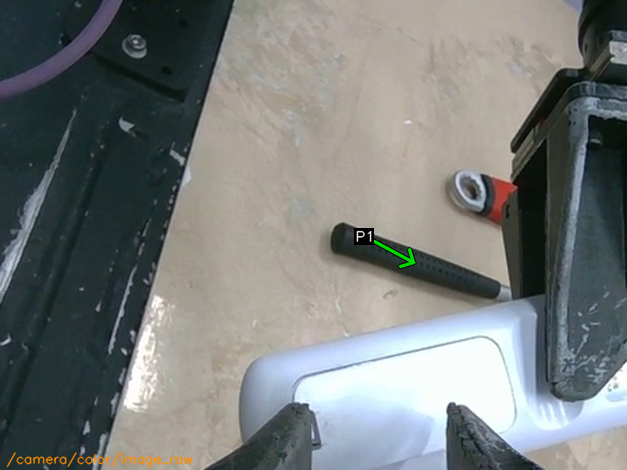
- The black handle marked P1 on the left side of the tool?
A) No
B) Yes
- A)
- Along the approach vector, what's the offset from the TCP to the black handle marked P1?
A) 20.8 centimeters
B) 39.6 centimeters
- A)
